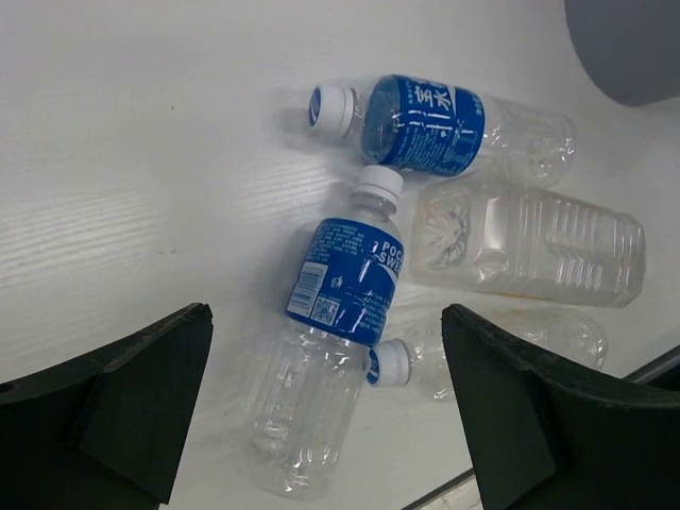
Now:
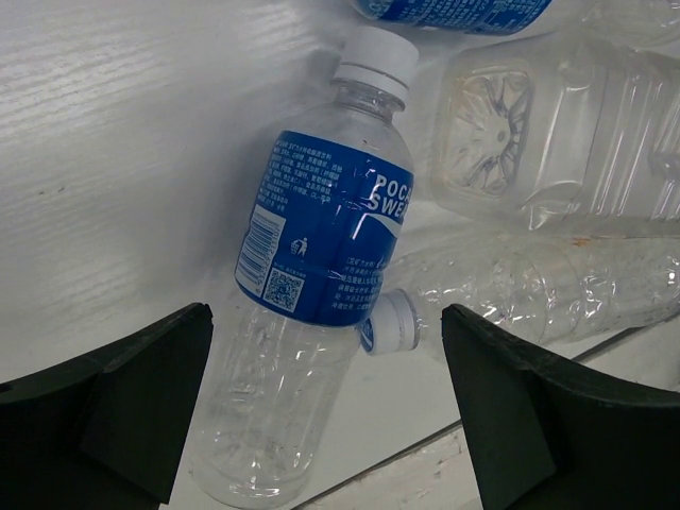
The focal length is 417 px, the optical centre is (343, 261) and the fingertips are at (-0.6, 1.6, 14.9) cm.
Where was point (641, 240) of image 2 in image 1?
[555, 309]
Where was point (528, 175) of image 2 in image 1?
[474, 248]
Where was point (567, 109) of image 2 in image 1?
[490, 210]
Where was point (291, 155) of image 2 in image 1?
[331, 229]
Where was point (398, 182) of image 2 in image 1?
[396, 247]
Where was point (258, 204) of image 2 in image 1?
[307, 261]
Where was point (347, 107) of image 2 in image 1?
[362, 208]
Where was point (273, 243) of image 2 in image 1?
[318, 282]
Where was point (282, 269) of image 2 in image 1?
[325, 297]
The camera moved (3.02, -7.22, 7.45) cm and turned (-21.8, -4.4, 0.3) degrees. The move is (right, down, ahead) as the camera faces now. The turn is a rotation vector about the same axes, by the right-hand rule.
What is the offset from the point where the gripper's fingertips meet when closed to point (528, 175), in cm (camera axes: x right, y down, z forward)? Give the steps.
In image 1: (474, 248)
Lens distortion: small
Without the rotation = (474, 248) rotated by (21.8, 4.4, -0.3) degrees = (524, 75)
Shift in y = 75 - 175 = -100 px
Pixels from centre = 75 - 261 = -186 px
Depth = (focal length * move down - pixels from centre * move ahead) / shift = (417 * (-7.22) - (-186) * 7.45) / (-100) = (-3010.74 - (-1385.7)) / (-100) = -1625.04 / (-100) = 16.3 cm
Right of the camera = (x - centre x) * depth / focal length = (528 - 343) * 16.3 / 417 = 7.2 cm
Down from the camera = (y - centre y) * depth / focal length = (175 - 261) * 16.3 / 417 = -3.4 cm
From the fingertips = (right, down, depth) - fingertips = (7.2, -3.4, 16.3) - (-0.6, 1.6, 14.9) = (7.8, -5.0, 1.4) cm
Between the fingers? no
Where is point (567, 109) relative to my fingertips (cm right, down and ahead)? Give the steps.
In image 1: (490, 210)
Lens distortion: small
Without the rotation = (490, 210) rotated by (21.8, 4.4, -0.3) degrees = (550, 26)
Shift in y = 26 - 109 = -83 px
Pixels from centre = 26 - 261 = -235 px
Depth = (focal length * move down - pixels from centre * move ahead) / shift = (417 * (-7.22) - (-235) * 7.45) / (-83) = (-3010.74 - (-1750.75)) / (-83) = -1259.99 / (-83) = 15.2 cm
Right of the camera = (x - centre x) * depth / focal length = (567 - 343) * 15.2 / 417 = 8.2 cm
Down from the camera = (y - centre y) * depth / focal length = (109 - 261) * 15.2 / 417 = -5.5 cm
From the fingertips = (right, down, depth) - fingertips = (8.2, -5.5, 15.2) - (-0.6, 1.6, 14.9) = (8.8, -7.1, 0.3) cm
Between the fingers? no
